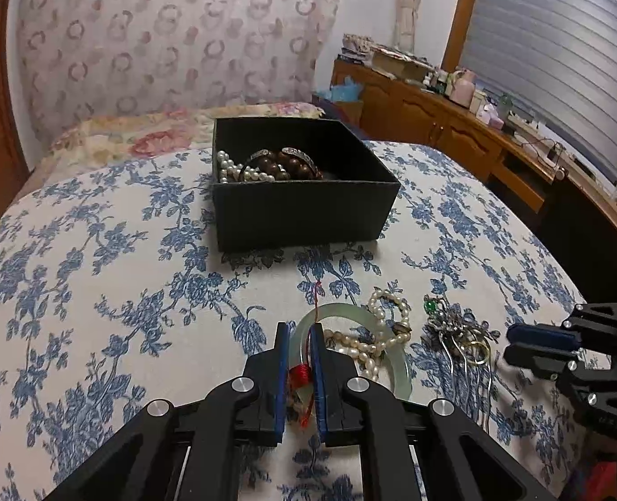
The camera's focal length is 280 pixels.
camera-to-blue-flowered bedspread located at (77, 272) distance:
15.2 cm
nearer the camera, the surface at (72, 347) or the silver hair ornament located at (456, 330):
the surface at (72, 347)
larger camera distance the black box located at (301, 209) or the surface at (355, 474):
the black box located at (301, 209)
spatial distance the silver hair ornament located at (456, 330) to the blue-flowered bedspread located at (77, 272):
27.6 cm
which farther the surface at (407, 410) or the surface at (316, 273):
the surface at (316, 273)
